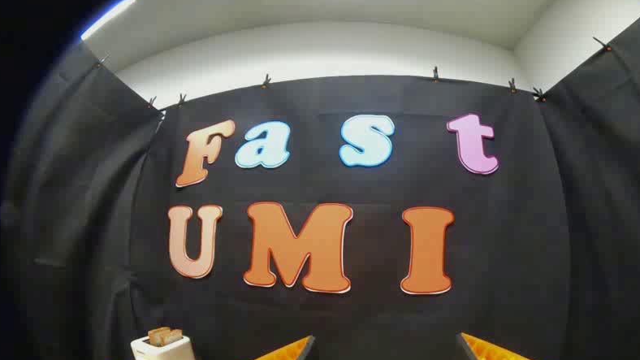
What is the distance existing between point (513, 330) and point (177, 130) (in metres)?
1.634

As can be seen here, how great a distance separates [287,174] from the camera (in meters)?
0.907

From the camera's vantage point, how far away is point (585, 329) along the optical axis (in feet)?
1.233

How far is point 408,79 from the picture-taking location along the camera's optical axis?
1.025 m

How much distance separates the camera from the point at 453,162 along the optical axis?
809mm

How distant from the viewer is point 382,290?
670 millimetres

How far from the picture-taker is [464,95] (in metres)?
0.946

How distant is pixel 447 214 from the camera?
0.730 meters

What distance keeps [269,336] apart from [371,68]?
4.369ft

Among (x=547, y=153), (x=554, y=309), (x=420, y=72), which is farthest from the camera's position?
(x=420, y=72)

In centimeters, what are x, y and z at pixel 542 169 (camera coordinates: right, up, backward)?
(79.4, 9.1, -73.3)

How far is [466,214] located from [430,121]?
417mm

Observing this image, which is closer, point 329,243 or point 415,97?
point 329,243

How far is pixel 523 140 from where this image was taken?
31.61 inches

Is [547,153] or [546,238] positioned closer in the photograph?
[546,238]

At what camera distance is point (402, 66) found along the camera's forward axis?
117.7cm

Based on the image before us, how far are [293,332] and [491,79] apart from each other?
1.545 metres

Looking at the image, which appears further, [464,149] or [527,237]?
[464,149]

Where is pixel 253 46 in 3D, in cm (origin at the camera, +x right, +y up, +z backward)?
(-46.9, 97.0, -144.2)

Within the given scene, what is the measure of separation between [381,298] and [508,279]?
40.5 centimetres

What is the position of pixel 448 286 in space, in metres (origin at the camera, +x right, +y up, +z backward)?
(0.359, -0.342, -0.633)

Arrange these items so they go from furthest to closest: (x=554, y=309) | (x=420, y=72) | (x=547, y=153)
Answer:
(x=420, y=72) > (x=547, y=153) > (x=554, y=309)

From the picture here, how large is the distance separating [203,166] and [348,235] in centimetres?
66.5
